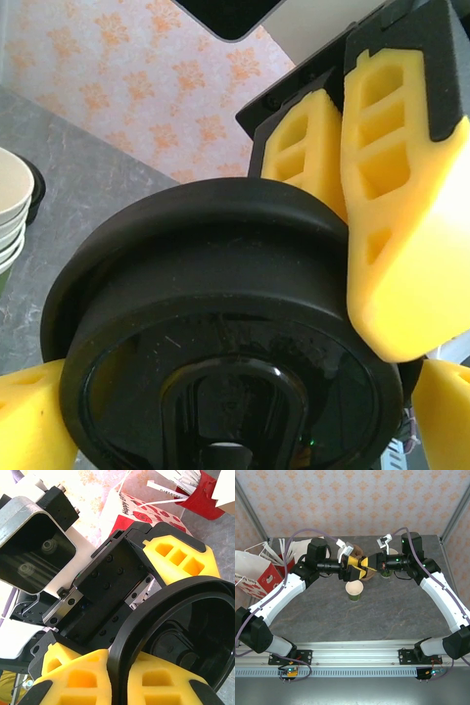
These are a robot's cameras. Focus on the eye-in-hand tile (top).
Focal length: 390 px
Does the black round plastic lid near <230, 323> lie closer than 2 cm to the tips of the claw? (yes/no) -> No.
